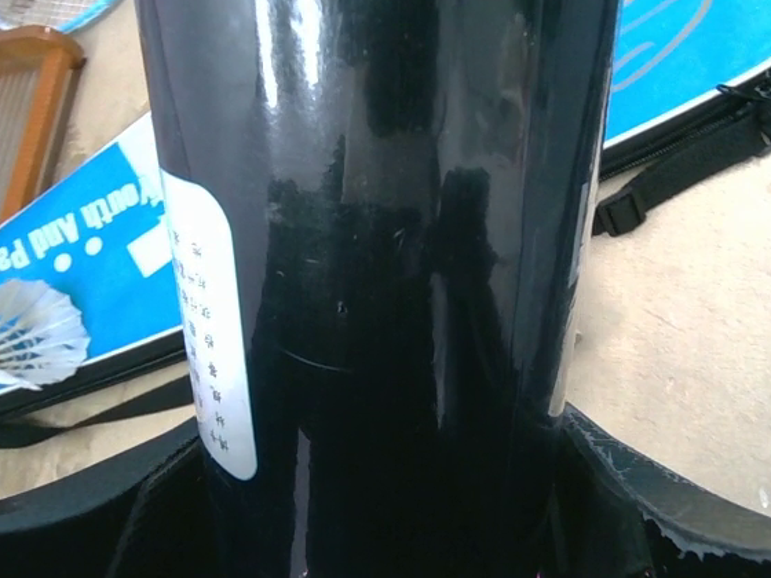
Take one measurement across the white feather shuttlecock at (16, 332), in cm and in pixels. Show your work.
Real span ≈ 6.3 cm
Endpoints: (11, 385), (22, 281)
Span in the image = √((22 − 11)² + (385 − 281)²) = 105 px
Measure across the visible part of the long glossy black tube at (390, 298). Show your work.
Real span ≈ 5.2 cm
Endpoints: (183, 298), (573, 298)
Span in the image = 573 − 183 = 390 px
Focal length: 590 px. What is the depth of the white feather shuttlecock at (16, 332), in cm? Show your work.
Depth = focal length × real span / span in the image = 590 × 6.3 / 105 = 35.4 cm
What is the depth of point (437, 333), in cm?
7.1
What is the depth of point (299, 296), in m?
0.07
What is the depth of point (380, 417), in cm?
7.5
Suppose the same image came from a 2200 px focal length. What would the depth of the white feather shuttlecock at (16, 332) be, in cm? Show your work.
Depth = focal length × real span / span in the image = 2200 × 6.3 / 105 = 132.0 cm
